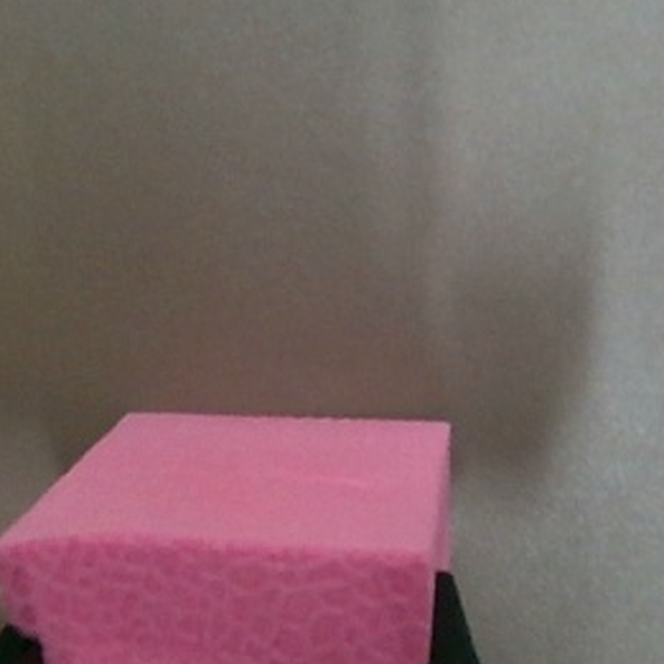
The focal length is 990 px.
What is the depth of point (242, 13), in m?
0.169
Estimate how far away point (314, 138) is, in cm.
17.1
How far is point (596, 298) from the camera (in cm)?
17.0
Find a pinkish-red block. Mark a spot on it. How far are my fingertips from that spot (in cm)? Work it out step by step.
Where the fingertips would meet: pixel (248, 653), depth ≈ 16.4 cm
Pinkish-red block: pixel (220, 581), depth ≈ 12.5 cm
Forward = object depth - fingertip depth = 12.5 - 16.4 = -3.9 cm
Right of the fingertips ≈ -0.1 cm
Down from the fingertips ≈ -2.4 cm
Distance = sqrt(forward^2 + right^2 + down^2) = sqrt((-3.9)^2 + (-0.1)^2 + (-2.4)^2) = 4.6 cm
